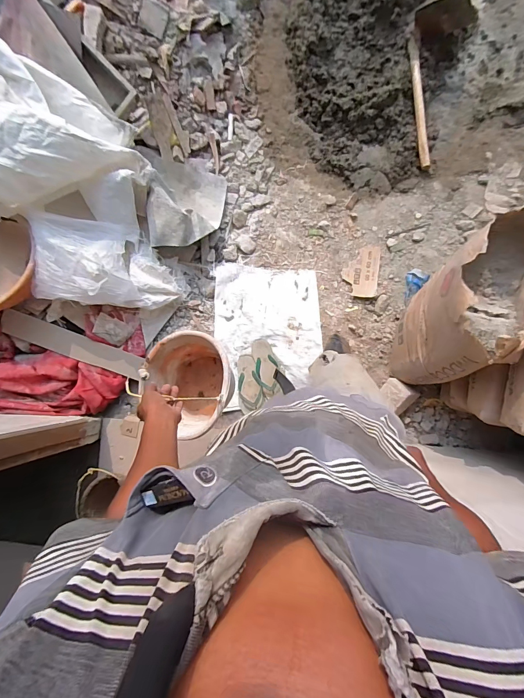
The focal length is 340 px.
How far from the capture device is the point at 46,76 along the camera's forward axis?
1.17 meters

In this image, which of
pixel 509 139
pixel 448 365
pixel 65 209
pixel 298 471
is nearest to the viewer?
pixel 298 471

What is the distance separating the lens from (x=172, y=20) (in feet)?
4.57

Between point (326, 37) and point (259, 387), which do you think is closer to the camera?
point (259, 387)

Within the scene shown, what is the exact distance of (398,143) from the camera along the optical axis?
4.702 feet

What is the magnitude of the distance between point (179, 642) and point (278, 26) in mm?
2082

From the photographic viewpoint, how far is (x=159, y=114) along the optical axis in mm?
1452

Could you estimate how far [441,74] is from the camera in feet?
4.83

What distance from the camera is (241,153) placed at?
5.022 feet

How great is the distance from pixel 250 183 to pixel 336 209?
398 millimetres

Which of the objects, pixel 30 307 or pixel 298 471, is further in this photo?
pixel 30 307

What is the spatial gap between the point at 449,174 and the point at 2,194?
1620mm

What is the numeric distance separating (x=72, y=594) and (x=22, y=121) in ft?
4.37

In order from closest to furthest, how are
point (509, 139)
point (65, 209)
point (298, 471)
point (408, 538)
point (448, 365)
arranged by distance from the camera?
point (408, 538) → point (298, 471) → point (448, 365) → point (65, 209) → point (509, 139)

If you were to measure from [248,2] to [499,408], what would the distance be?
187.8cm

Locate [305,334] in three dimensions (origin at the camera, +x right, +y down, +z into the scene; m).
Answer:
(0.179, -0.049, 1.327)

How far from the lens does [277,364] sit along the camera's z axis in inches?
52.87

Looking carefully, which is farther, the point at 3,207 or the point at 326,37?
the point at 326,37

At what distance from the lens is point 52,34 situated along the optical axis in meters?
1.17

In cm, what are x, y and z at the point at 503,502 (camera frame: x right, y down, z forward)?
(50.5, 32.2, 65.8)

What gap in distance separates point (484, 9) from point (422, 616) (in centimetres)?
218.4

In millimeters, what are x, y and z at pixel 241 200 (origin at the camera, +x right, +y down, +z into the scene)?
(-83, -640, 1516)

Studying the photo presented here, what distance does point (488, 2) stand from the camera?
4.770ft
